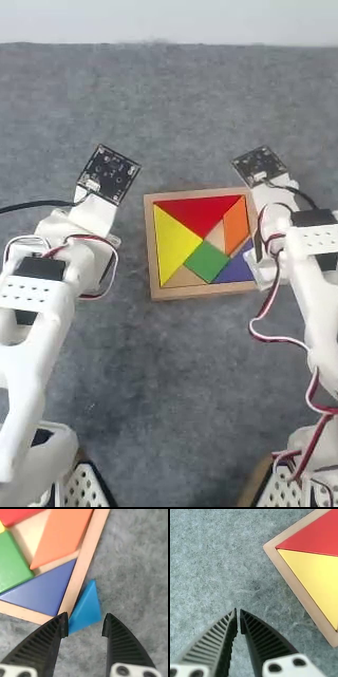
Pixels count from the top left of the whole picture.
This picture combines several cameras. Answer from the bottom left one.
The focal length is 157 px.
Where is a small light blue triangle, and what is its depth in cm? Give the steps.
Location: (85, 609)
Edge pixels: (77, 604), (101, 617)
Apparent size = sqrt((101 - 77)**2 + (617 - 604)**2) = 27 px
Actual size ~ 2.2 cm
Depth = focal length * actual size / apparent size = 157 * 2.2 / 27 = 12.8 cm
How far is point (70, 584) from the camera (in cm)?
11.9
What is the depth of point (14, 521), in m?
0.107
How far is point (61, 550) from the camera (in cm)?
11.3
